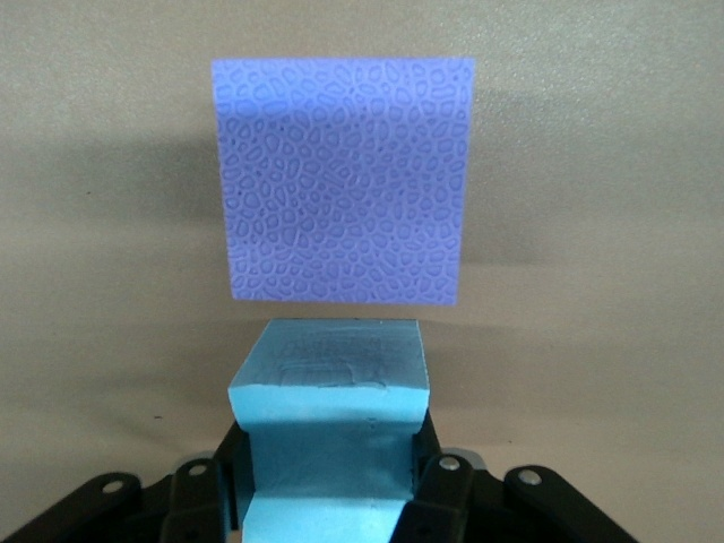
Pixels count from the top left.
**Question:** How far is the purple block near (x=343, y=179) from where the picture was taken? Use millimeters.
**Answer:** The camera is 150 millimeters from the purple block near (x=343, y=179).

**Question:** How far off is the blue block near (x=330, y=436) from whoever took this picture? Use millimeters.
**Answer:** Approximately 140 millimeters.

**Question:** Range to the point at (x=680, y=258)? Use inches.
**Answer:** Around 6.7 inches.

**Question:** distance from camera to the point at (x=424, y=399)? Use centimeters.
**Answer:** 13.3 centimeters from the camera.

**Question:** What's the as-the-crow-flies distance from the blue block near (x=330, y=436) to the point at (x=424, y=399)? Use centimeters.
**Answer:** Roughly 3.3 centimeters in a straight line.

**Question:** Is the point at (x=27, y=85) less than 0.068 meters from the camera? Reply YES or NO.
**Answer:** NO

